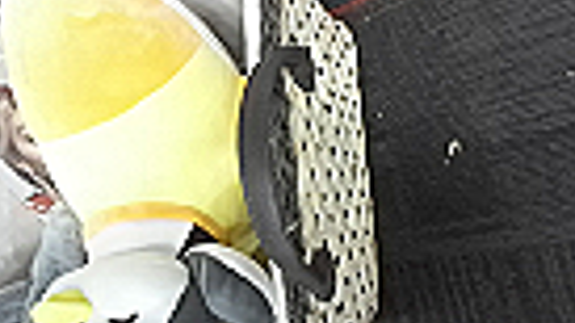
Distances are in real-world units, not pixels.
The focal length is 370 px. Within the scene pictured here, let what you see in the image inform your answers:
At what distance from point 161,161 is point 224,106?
5.5 centimetres

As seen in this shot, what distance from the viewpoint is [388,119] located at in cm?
34.9

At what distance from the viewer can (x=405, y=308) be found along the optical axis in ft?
1.096

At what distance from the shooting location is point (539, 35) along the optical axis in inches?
11.90

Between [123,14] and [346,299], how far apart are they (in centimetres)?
23.5

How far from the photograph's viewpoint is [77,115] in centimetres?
21.0

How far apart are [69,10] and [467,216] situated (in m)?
0.325

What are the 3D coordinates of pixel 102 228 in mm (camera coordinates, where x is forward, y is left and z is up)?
(221, 115, -42)

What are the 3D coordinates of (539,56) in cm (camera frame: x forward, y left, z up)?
(30.2, -20.0, 8.4)

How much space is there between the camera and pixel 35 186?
0.368m

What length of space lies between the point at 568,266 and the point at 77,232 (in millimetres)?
364

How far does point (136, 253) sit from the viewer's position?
0.647 ft

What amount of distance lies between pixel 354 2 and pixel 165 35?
220 mm

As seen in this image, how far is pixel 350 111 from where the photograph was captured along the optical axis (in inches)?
12.81

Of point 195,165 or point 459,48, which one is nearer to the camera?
point 195,165

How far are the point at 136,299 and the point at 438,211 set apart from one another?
0.257 metres

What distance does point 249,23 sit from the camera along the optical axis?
212mm

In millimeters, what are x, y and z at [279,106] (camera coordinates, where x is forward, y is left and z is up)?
(212, 5, 31)

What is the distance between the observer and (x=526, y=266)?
29.7 cm

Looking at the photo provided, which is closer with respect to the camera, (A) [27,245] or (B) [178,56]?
(B) [178,56]

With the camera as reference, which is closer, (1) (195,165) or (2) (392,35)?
(1) (195,165)
